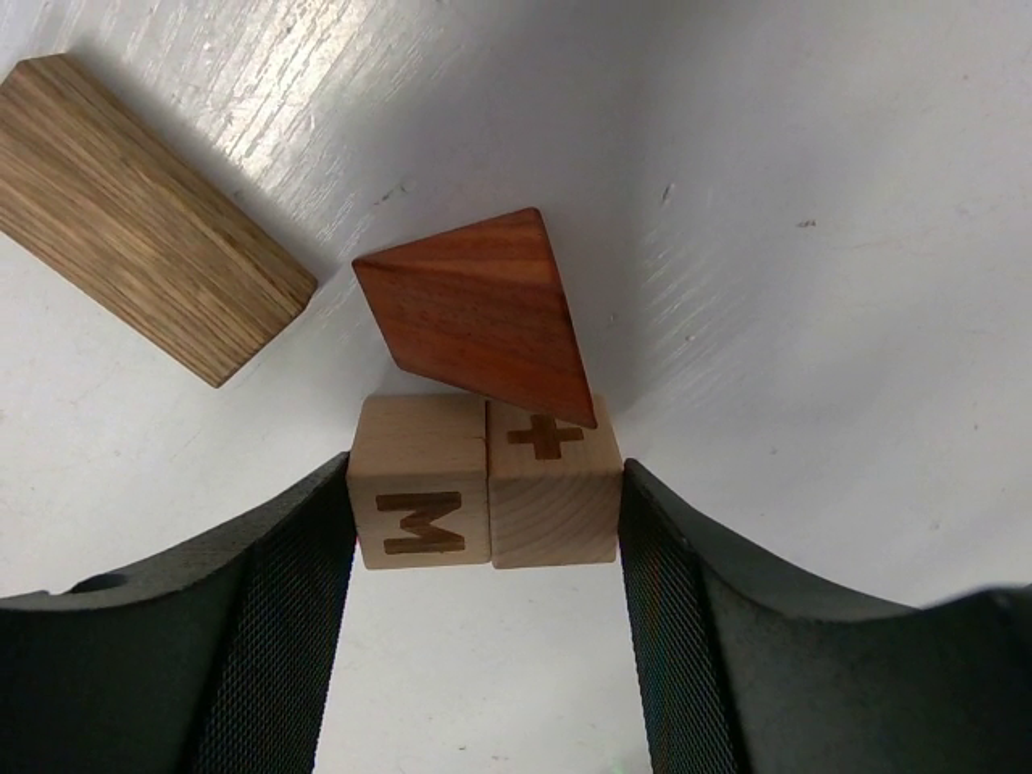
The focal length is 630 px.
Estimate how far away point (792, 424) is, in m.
0.168
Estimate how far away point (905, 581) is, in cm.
20.7
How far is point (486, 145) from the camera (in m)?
0.124
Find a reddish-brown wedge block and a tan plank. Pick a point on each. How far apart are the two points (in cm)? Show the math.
Reddish-brown wedge block: at (476, 315), depth ≈ 11.5 cm
Tan plank: at (137, 210), depth ≈ 11.4 cm
Offset across the image ≈ 6.4 cm
Depth offset = 11.5 − 11.4 = 0.1 cm
Distance = √(offset across the image² + depth offset²) = √(6.4² + 0.1²) = 6.4 cm
